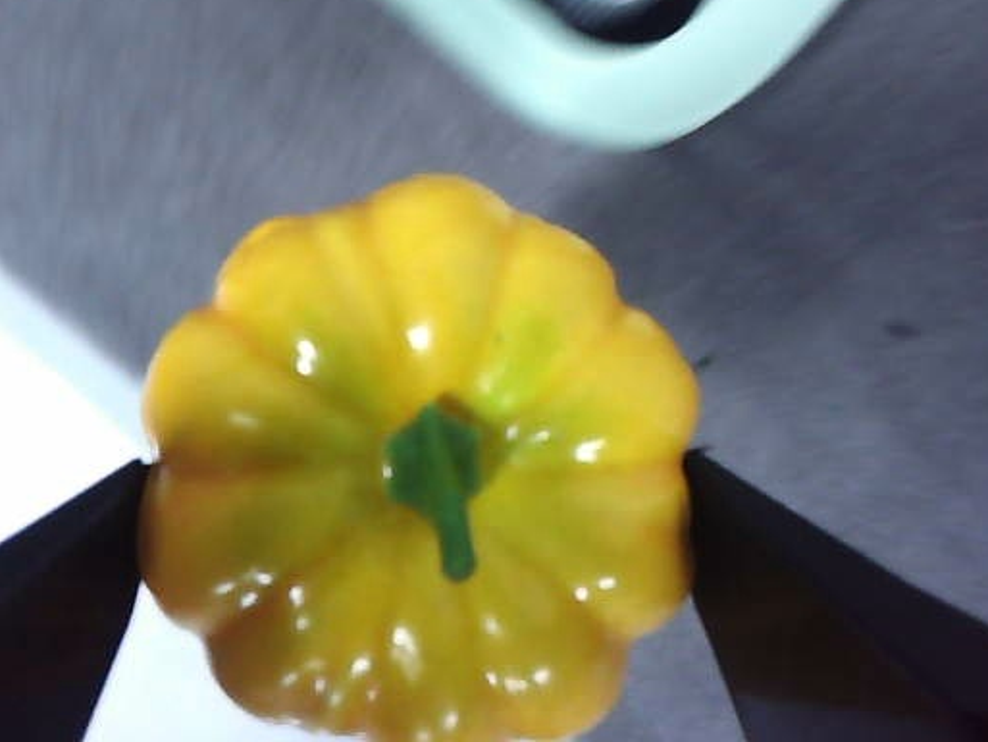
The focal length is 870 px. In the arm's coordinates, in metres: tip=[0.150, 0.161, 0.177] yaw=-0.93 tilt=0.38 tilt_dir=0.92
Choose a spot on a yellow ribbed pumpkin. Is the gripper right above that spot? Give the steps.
Yellow ribbed pumpkin: at (422, 463)
Where the gripper would land: (419, 485)
Gap right in the image ≈ 0.002 m
Gap up in the image ≈ 0.010 m
Image right, in the arm's axes = (cos(yaw), sin(yaw)) = (cos(-0.93), sin(-0.93)) = (0.598, -0.802)
Image up, in the arm's axes = (-sin(yaw), cos(yaw)) = (0.802, 0.598)
Move = gap right · image right + gap up · image up = 0.002 · (0.598, -0.802) + 0.010 · (0.802, 0.598) = (0.009, 0.004) m
New position = tip + move = (0.150, 0.161) + (0.009, 0.004) = (0.159, 0.165) m
Distance to move = √(0.009² + 0.004²) = 0.010 m
Lined up (within 0.02 m)? 0.010 < 0.02, so yes
